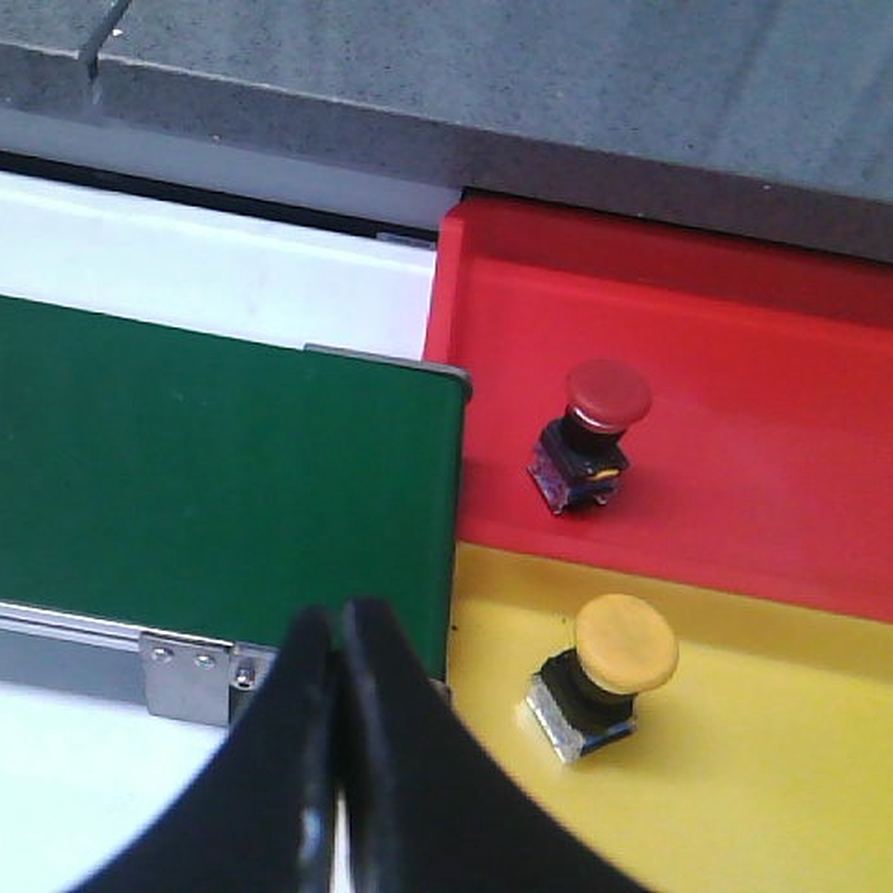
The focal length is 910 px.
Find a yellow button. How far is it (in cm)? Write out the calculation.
Location: (627, 650)
Opposite edges: (577, 643), (676, 643)
Apparent span = 676 - 577 = 99 px
Physical span ~ 3.6 cm
Distance = focal length * physical span / apparent span = 910 * 3.6 / 99 = 33.1 cm
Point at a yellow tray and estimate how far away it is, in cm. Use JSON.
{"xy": [776, 771], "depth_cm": 38.7}
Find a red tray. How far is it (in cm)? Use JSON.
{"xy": [780, 482], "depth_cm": 48.7}
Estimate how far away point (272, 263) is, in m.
0.56
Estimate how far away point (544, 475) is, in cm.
45.8
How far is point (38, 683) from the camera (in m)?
0.38
